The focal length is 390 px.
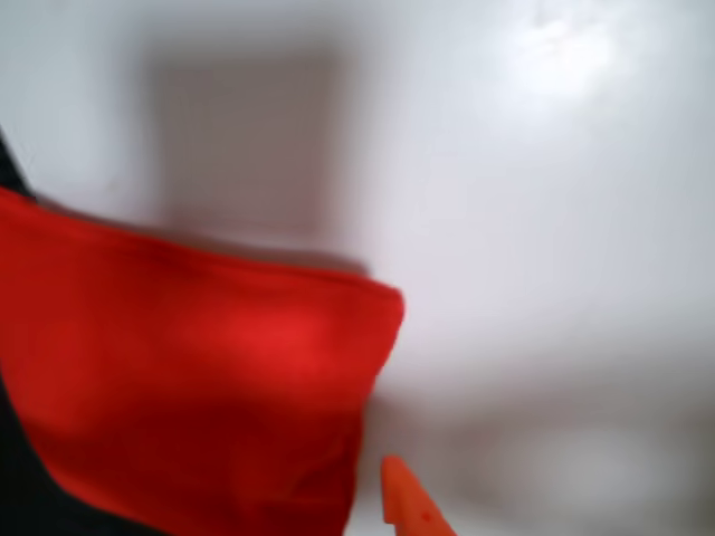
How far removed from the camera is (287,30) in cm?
9.2

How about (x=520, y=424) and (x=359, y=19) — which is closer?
(x=359, y=19)

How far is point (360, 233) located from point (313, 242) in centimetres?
1.4

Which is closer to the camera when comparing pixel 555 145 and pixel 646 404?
pixel 555 145

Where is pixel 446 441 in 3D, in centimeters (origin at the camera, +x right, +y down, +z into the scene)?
(3.4, 6.4, 14.7)

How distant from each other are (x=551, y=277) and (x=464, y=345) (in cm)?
3.4

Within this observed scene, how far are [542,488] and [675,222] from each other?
0.11m

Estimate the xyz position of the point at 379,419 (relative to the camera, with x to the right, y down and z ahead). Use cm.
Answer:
(0.9, 5.4, 14.4)

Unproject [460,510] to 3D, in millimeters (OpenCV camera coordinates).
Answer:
(44, 100, 163)

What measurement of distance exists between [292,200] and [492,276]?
63 mm

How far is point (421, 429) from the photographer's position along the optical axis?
0.14 metres

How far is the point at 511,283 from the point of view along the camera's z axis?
0.12 meters

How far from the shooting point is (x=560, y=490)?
154mm

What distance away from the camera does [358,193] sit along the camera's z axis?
109mm

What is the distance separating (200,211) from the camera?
0.11 m

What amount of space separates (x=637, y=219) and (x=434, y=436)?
3.86 inches

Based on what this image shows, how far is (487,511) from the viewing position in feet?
0.53

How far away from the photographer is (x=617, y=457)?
5.63 inches

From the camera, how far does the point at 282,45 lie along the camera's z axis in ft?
0.31

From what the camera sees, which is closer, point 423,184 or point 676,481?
point 423,184

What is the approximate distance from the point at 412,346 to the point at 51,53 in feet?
0.43
